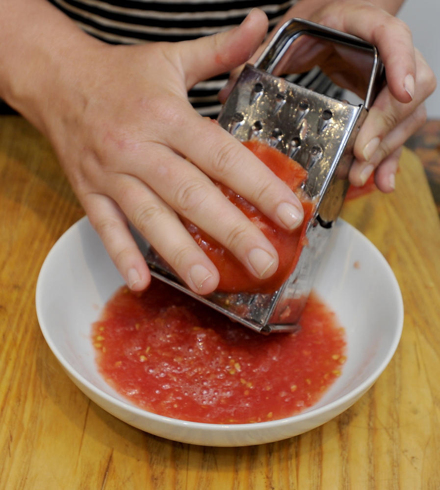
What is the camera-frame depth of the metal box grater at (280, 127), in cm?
45.2
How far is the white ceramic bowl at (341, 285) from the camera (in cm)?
48.0
